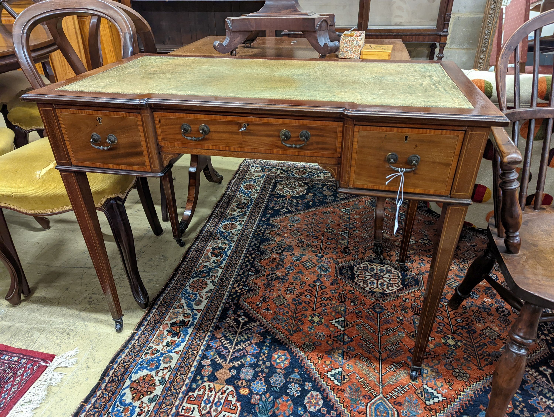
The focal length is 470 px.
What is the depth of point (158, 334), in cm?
142.1
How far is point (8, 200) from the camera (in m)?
1.339
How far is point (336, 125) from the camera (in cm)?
101.6
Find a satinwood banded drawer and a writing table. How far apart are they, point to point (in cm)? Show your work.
Satinwood banded drawer: pixel (249, 135), depth ≈ 107.1 cm
Writing table: pixel (275, 130), depth ≈ 105.0 cm
Offset across the image ≈ 6.1 cm
Depth offset = 107.1 - 105.0 = 2.1 cm
Straight-line distance = √(offset across the image² + depth offset²) = √(6.1² + 2.1²) = 6.5 cm
